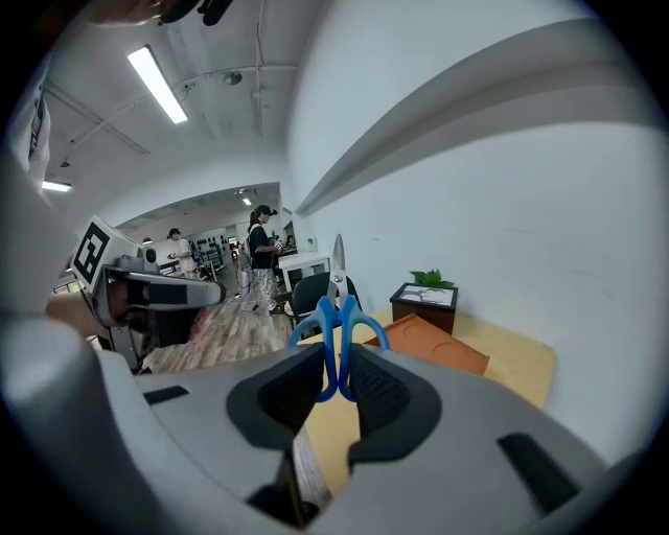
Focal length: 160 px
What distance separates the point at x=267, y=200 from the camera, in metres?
roughly 4.586 m
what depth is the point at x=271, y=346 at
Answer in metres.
roughly 1.575 m
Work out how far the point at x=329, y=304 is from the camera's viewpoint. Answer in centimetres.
roughly 12.2 cm
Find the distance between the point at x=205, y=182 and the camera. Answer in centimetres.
roughly 231.7 cm
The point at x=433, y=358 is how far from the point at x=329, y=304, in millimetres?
roughly 332 mm
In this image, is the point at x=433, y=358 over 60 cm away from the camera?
no
